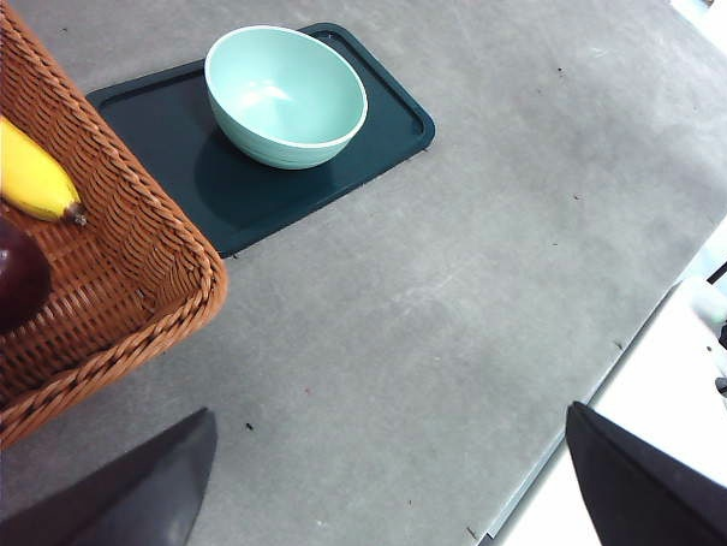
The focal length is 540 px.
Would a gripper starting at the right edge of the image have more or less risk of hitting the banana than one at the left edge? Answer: less
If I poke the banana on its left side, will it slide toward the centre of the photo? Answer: yes
